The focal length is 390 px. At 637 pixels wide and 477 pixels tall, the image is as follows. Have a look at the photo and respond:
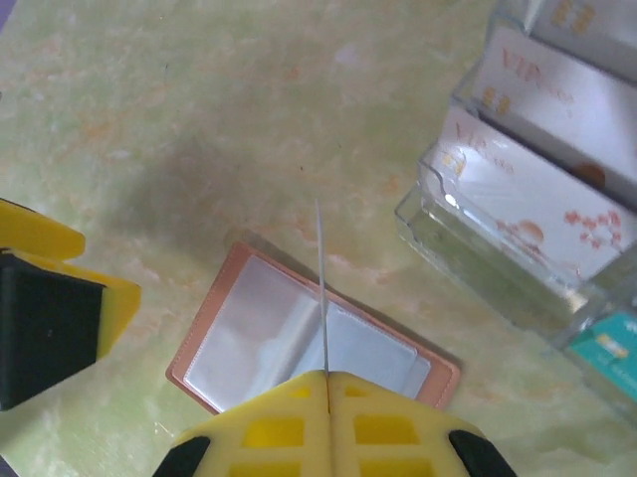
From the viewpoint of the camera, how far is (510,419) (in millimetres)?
192

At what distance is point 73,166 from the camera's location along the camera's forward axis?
36.7 cm

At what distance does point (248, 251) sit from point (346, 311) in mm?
77

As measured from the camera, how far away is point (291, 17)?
12.02 inches

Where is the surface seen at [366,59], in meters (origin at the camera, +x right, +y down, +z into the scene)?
(0.032, -0.126, 0.270)

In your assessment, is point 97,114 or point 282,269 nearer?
point 282,269

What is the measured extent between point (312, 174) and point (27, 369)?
18.5 cm

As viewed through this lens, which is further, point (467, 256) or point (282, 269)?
point (282, 269)

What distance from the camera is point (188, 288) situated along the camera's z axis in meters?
0.284

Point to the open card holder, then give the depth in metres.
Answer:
[254,338], 0.242 metres

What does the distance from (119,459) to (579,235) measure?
31.8 centimetres

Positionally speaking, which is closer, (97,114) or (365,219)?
(365,219)

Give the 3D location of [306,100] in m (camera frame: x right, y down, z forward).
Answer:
(-0.011, -0.101, 0.282)

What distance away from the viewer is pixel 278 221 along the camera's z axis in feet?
0.880

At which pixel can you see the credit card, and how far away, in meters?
[320,258], 0.241 meters

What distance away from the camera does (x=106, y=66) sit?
38.2 centimetres

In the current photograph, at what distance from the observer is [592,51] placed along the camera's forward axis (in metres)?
0.129

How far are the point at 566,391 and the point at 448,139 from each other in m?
0.135

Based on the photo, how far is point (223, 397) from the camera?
0.794ft
